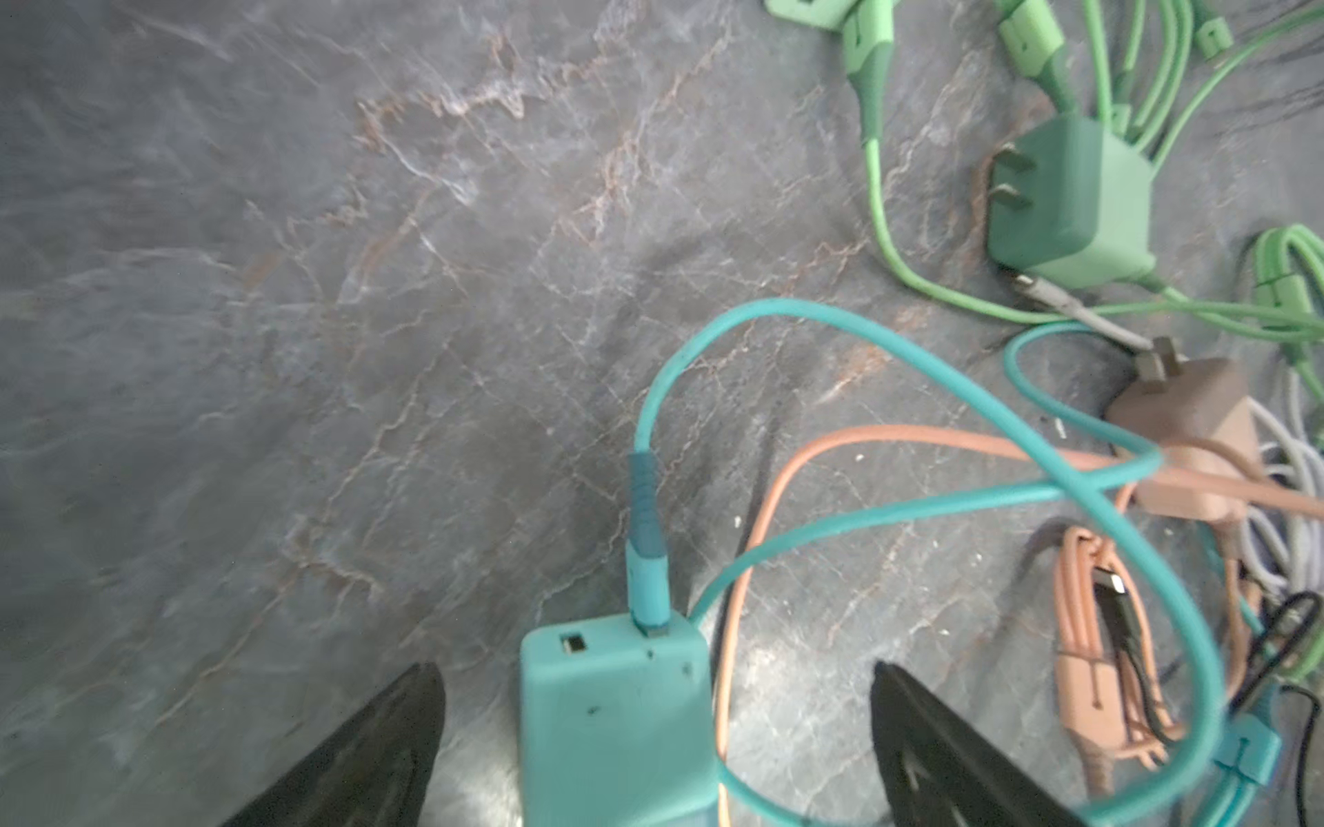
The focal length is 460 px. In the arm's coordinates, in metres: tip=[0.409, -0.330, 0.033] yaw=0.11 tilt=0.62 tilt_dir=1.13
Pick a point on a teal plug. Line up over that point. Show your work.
Teal plug: pixel (615, 722)
Where the gripper would land: (658, 679)
Offset right in the picture ≈ -0.010 m
Offset up in the picture ≈ -0.006 m
Picture right, in the arm's axes = (cos(yaw), sin(yaw)) = (cos(0.11), sin(0.11)) = (0.994, 0.110)
Picture up, in the arm's axes = (-sin(yaw), cos(yaw)) = (-0.110, 0.994)
Move = offset right · picture right + offset up · picture up = -0.010 · (0.994, 0.110) + (-0.006) · (-0.110, 0.994) = (-0.009, -0.007) m
Goal = tip + move = (0.409, -0.330) + (-0.009, -0.007) = (0.400, -0.337) m
Length of the move = √((-0.009)² + (-0.007)²) = 0.011 m
Already lined up (within 0.02 m)? 0.011 < 0.02, so yes
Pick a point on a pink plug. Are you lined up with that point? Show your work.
Pink plug: pixel (1189, 422)
Where the gripper would land: (658, 679)
Offset right in the picture ≈ 0.207 m
Offset up in the picture ≈ 0.052 m
Picture right, in the arm's axes = (cos(yaw), sin(yaw)) = (cos(0.11), sin(0.11)) = (0.994, 0.110)
Picture up, in the arm's axes = (-sin(yaw), cos(yaw)) = (-0.110, 0.994)
Move = offset right · picture right + offset up · picture up = 0.207 · (0.994, 0.110) + 0.052 · (-0.110, 0.994) = (0.200, 0.074) m
Goal = tip + move = (0.409, -0.330) + (0.200, 0.074) = (0.609, -0.256) m
Length of the move = √(0.200² + 0.074²) = 0.213 m
Lined up (within 0.02 m)? 0.213 ≥ 0.02, so no
